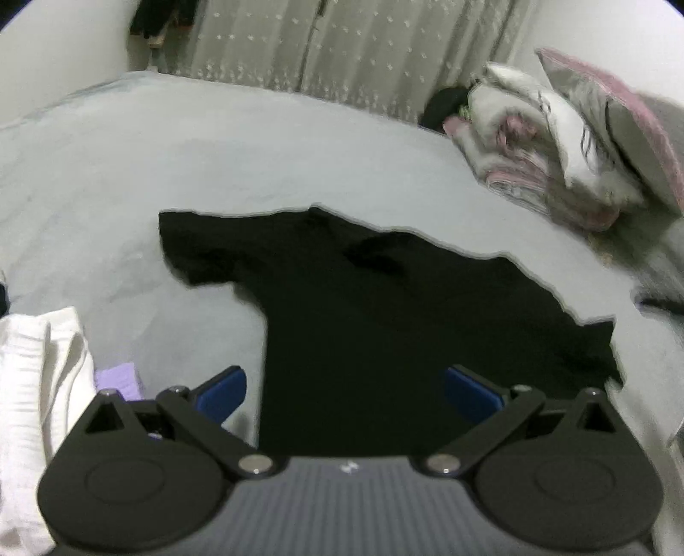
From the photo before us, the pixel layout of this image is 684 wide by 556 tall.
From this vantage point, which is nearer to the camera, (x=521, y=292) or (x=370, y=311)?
(x=370, y=311)

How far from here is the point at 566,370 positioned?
28.6cm

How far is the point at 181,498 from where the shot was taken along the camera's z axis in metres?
0.047

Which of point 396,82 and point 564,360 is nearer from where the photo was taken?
point 564,360

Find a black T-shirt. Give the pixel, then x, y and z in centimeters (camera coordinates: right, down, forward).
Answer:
(364, 308), at (1.2, 0.9, 27.2)

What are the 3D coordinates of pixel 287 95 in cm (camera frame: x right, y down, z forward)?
(-24.4, -78.7, 105.4)

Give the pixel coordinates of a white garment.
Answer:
(39, 385)

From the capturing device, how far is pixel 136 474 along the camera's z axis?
50 millimetres

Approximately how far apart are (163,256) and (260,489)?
25.9 cm

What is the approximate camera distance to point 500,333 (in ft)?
0.983

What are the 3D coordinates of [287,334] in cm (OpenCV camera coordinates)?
(-4.5, 2.6, 22.9)

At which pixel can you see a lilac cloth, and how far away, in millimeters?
[120, 379], 135 millimeters

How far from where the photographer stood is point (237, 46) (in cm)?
166.4

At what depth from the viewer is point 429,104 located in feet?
5.211

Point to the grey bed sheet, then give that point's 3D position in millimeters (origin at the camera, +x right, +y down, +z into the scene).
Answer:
(214, 163), at (-203, -202, 421)

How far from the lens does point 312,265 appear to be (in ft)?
0.963

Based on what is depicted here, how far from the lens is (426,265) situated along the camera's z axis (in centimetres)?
34.8

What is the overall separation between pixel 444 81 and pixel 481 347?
7.653 feet

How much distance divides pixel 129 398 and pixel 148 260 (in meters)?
0.159

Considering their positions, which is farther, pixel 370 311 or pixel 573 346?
pixel 573 346

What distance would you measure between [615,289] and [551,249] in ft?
0.662
